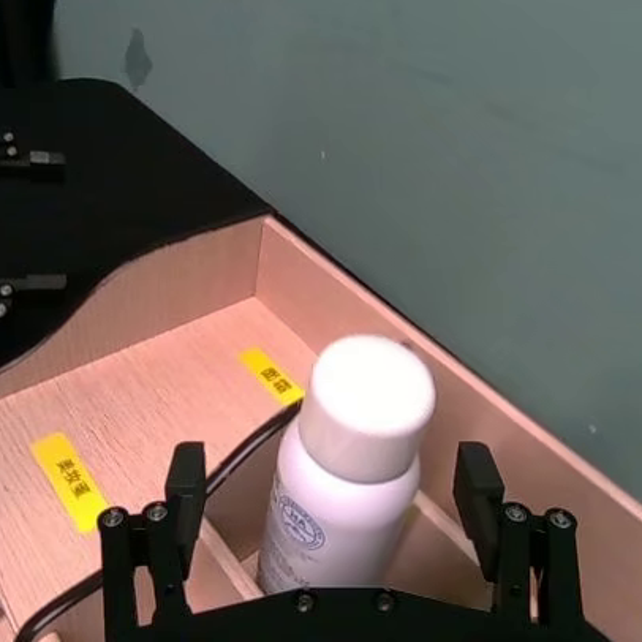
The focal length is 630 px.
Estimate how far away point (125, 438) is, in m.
0.27
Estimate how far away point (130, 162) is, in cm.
64.1
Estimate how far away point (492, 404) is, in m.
0.24
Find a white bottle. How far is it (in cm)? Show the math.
Pixel: (347, 475)
Edge pixels: (279, 456), (417, 483)
Size in the image = sqrt((417 - 279)^2 + (483 - 456)^2) = 141 px
Physical size: about 4.1 cm
Distance from the camera = focal length * physical size / size in the image = 630 * 4.1 / 141 = 18.3 cm
